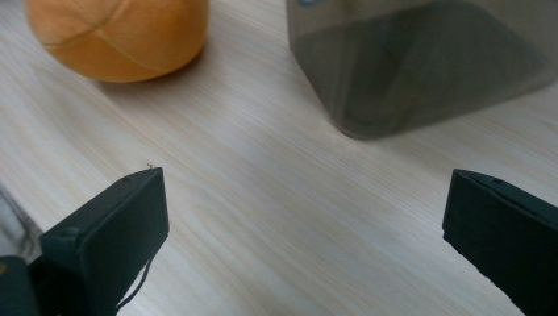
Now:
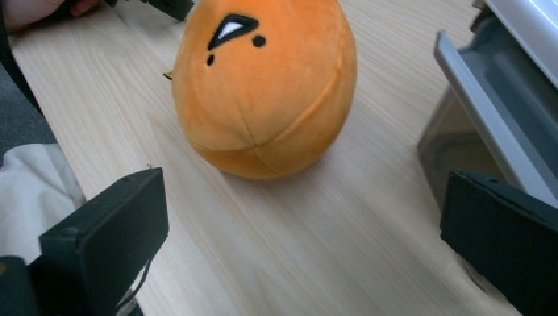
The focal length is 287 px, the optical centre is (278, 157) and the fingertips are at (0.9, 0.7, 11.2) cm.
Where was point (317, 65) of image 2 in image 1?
out of view
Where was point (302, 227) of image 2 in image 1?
[194, 128]
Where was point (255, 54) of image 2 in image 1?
out of view
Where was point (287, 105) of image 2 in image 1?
out of view
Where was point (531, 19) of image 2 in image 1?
out of view
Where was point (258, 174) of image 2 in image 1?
[124, 72]
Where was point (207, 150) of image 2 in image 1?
[58, 46]
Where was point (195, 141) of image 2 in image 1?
[46, 42]
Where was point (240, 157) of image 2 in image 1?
[88, 44]
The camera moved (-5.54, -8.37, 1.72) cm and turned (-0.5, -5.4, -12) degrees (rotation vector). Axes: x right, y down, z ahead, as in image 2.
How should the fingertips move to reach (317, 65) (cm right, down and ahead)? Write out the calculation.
In image 1: out of view, so can't triangulate
Depth ≈ 13.9 cm
Right of the camera = (x - centre x) × depth / focal length = (317 - 278) × 13.9 / 287 = 1.9 cm
Down from the camera = (y - centre y) × depth / focal length = (65 - 157) × 13.9 / 287 = -4.5 cm
Offset = (right, down, depth) - fingertips = (1.9, -4.5, 13.9) - (0.9, 0.7, 11.2) = (1.0, -5.2, 2.7) cm
Between the fingers? no
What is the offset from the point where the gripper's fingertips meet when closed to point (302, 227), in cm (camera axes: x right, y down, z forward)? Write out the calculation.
In image 1: (194, 128)
Lens distortion: small
With the camera's turn undone = (194, 128) rotated by (0.5, 5.4, 12) degrees = (230, 112)
Parallax in y = 112 - 227 = -115 px
Pixels from centre = 112 - 157 = -45 px
Depth = (focal length × move down - pixels from centre × move ahead) / parallax = (287 × (-8.37) - (-45) × 1.72) / (-115) = (-2402.19 - (-77.4)) / (-115) = -2324.79 / (-115) = 20.2 cm
Right of the camera = (x - centre x) × depth / focal length = (302 - 278) × 20.2 / 287 = 1.7 cm
Down from the camera = (y - centre y) × depth / focal length = (227 - 157) × 20.2 / 287 = 4.9 cm
Offset = (right, down, depth) - fingertips = (1.7, 4.9, 20.2) - (0.9, 0.7, 11.2) = (0.8, 4.2, 9.0) cm
Between the fingers? no
